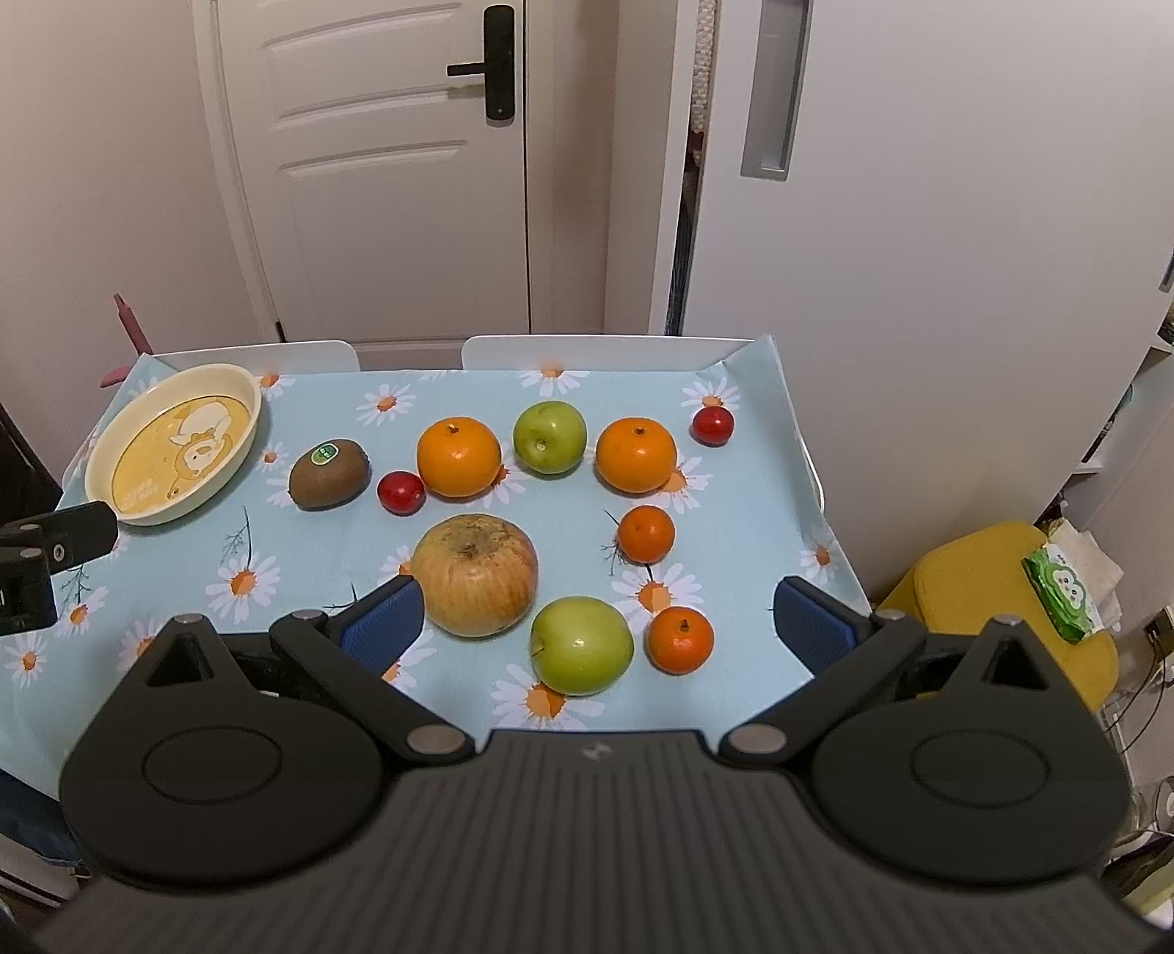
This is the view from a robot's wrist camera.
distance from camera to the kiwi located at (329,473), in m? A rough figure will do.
0.36 metres
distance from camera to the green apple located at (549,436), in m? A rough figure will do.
0.39 metres
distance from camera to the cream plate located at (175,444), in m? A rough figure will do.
0.41 metres
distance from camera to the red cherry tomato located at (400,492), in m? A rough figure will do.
0.37 metres
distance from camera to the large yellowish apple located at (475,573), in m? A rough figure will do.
0.28 metres
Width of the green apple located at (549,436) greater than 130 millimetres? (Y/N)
N
